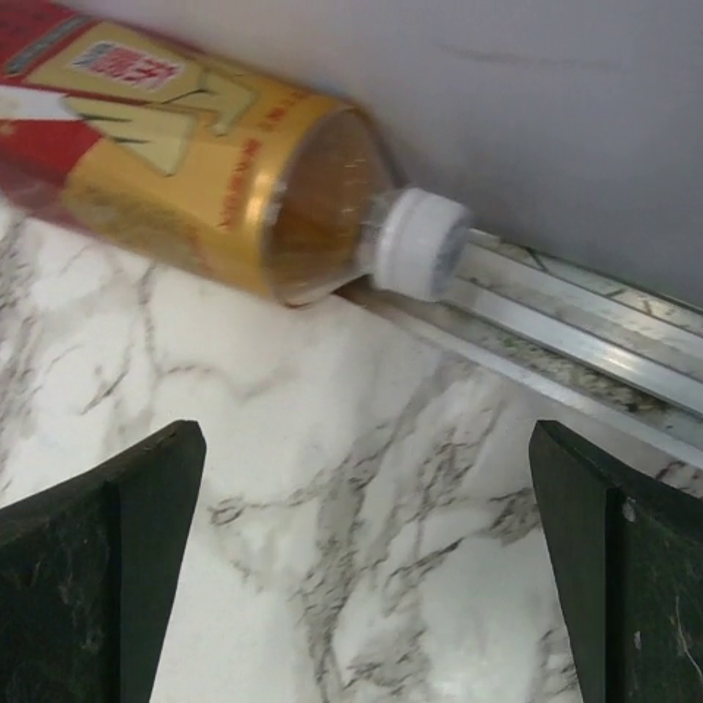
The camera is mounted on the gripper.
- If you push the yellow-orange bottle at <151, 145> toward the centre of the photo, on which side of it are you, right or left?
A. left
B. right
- A. left
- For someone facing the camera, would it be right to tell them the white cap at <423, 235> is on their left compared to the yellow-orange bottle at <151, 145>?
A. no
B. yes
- B. yes
